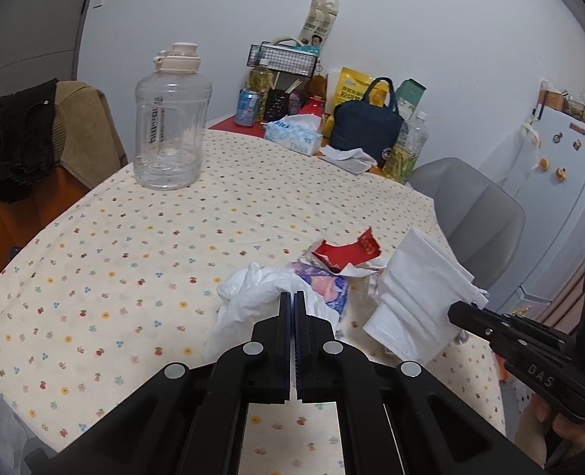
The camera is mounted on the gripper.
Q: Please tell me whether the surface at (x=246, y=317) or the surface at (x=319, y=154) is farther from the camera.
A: the surface at (x=319, y=154)
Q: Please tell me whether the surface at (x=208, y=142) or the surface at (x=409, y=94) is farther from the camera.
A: the surface at (x=409, y=94)
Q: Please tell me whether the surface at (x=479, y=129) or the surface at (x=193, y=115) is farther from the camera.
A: the surface at (x=479, y=129)
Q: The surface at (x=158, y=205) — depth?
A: about 321 millimetres
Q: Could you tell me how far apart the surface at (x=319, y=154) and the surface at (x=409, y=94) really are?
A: about 549 millimetres
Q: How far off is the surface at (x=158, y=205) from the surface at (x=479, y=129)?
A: about 1344 millimetres
